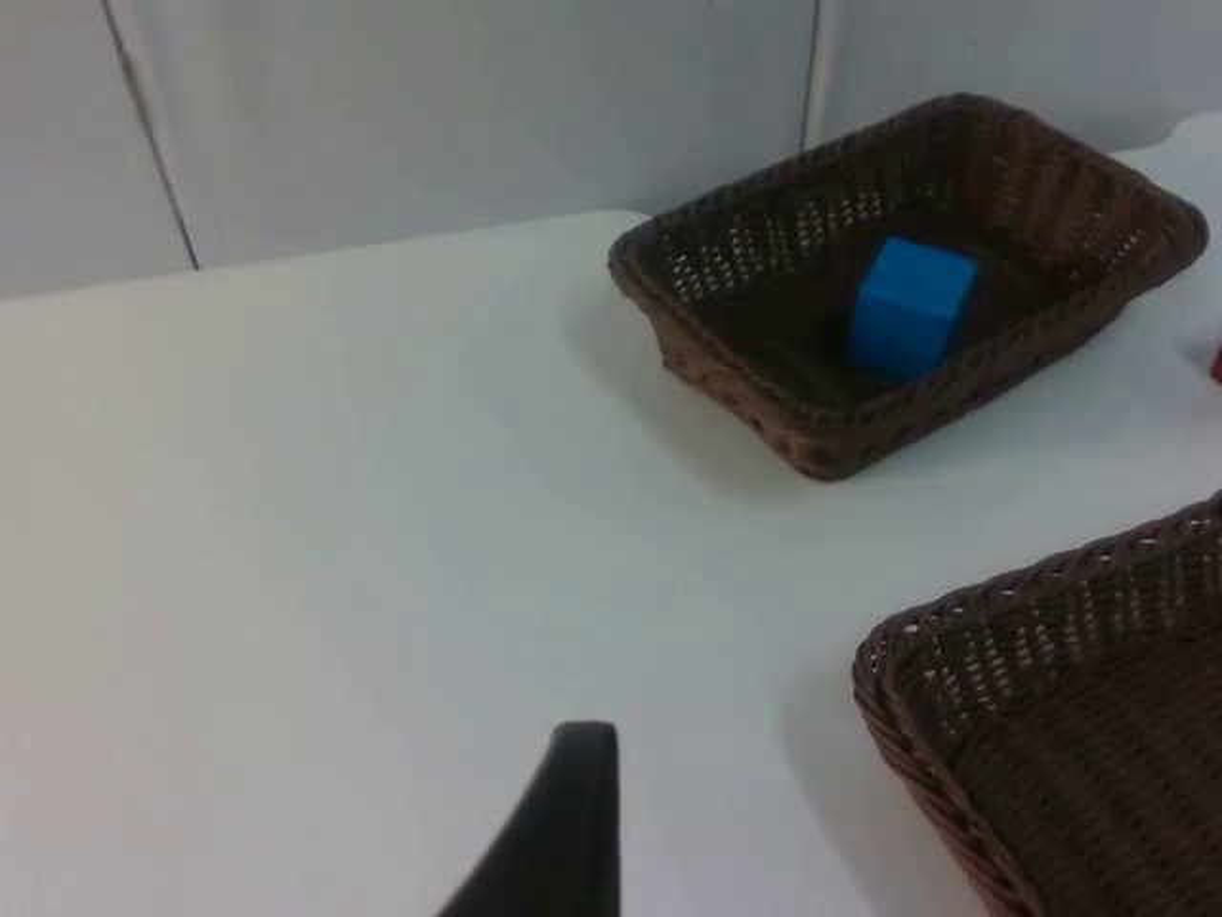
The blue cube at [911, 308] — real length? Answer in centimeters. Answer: About 7.2 centimeters.
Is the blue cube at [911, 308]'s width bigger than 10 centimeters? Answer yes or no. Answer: No.
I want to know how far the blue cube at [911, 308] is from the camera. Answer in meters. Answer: Close to 0.591 meters.
